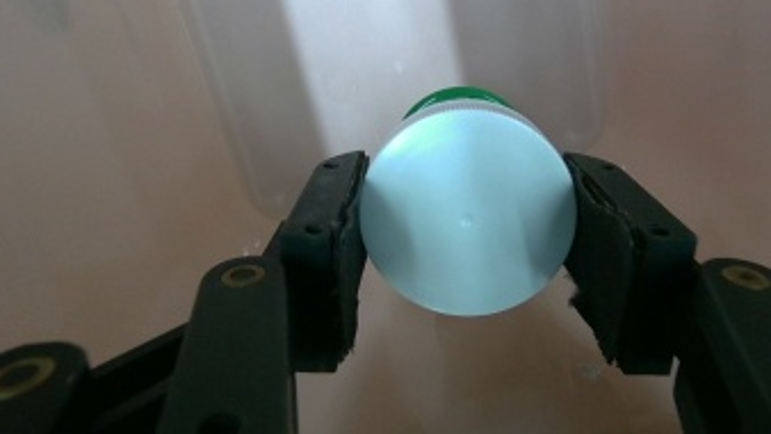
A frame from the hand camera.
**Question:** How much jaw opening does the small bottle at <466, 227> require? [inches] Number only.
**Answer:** 1.5

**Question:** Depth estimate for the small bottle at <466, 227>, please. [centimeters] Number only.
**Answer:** 9.0

